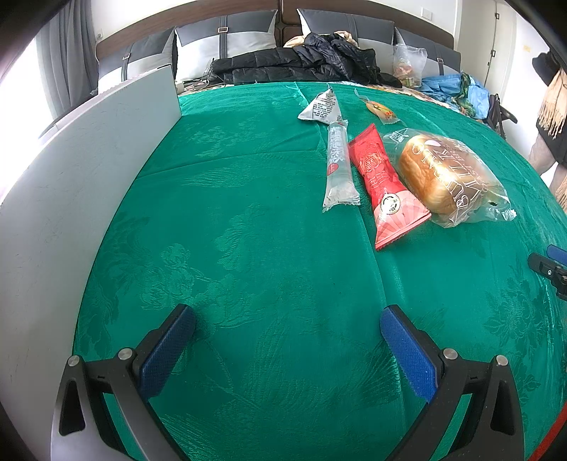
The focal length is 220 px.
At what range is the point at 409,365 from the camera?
7.1cm

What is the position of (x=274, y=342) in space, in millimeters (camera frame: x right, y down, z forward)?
(-6, 51, 106)

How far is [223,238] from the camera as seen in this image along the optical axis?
0.477 feet

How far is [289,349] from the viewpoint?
0.339 ft

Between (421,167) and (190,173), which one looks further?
(190,173)

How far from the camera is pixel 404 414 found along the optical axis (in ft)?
0.251

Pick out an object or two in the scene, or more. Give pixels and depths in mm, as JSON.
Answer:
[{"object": "orange sweet", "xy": [381, 111], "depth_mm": 267}, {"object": "green cloth", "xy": [248, 220], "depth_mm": 154}]

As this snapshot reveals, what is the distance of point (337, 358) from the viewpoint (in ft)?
0.327

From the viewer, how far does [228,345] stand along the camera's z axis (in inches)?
4.10

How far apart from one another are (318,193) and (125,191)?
0.193 meters

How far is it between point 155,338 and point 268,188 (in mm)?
137

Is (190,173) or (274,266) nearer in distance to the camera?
(274,266)

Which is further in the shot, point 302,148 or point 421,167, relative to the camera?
point 302,148

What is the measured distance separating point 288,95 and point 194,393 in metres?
0.430

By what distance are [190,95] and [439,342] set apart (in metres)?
0.587

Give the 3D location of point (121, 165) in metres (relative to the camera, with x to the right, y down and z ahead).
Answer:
(-0.167, -0.080, 0.165)

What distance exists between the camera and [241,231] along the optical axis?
0.148m

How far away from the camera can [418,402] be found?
0.079 metres
